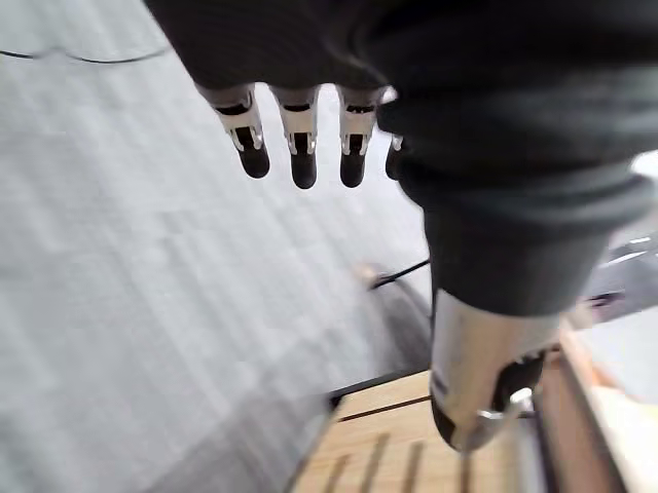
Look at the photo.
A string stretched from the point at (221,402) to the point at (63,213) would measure 50.2 centimetres.
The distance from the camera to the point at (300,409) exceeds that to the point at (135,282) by 16.7 centimetres.
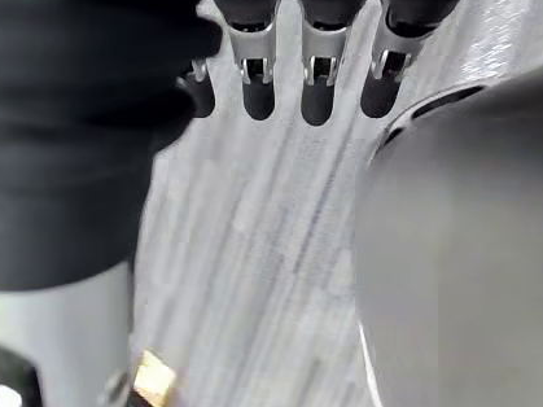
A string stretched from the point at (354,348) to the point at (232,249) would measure 28.7 centimetres.
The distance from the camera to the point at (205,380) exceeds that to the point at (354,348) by 15.1 centimetres.
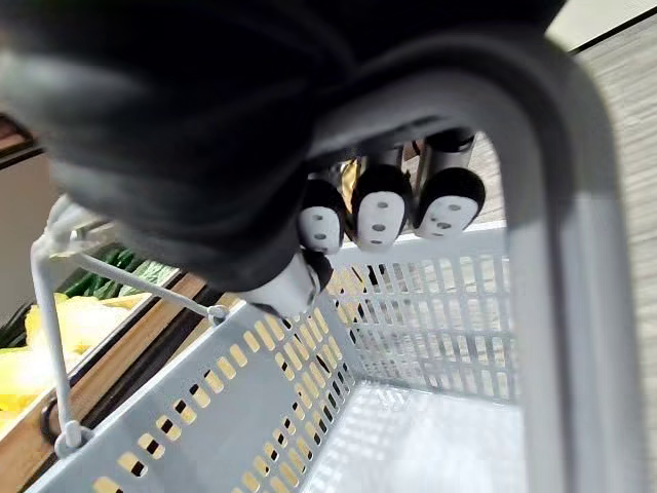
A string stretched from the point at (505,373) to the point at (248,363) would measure 22.1 centimetres.
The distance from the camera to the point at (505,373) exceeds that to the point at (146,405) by 7.4 centimetres.
